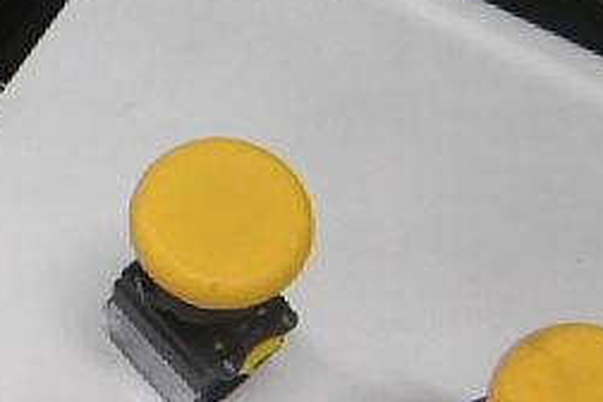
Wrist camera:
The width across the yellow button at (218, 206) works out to 36 mm.
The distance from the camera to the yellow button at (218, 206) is 238 mm.
